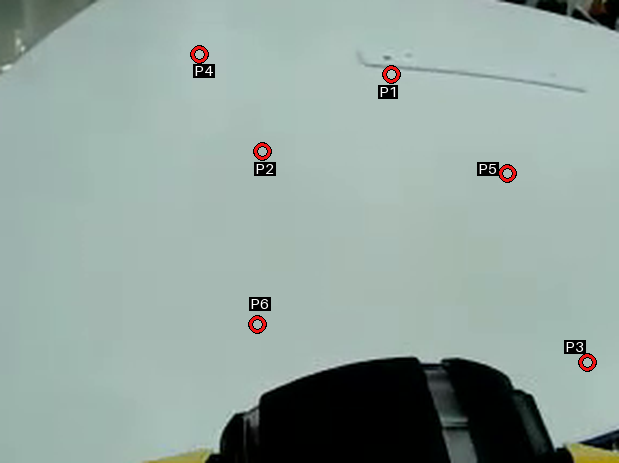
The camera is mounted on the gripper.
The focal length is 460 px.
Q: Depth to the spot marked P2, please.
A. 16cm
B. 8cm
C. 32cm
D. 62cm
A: C. 32cm
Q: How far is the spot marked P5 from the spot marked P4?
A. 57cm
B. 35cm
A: B. 35cm
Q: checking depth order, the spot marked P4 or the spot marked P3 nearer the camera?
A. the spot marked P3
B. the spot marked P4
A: A. the spot marked P3
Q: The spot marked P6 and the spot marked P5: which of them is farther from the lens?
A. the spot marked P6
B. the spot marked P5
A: B. the spot marked P5
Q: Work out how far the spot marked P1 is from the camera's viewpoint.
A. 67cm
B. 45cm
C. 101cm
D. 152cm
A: B. 45cm
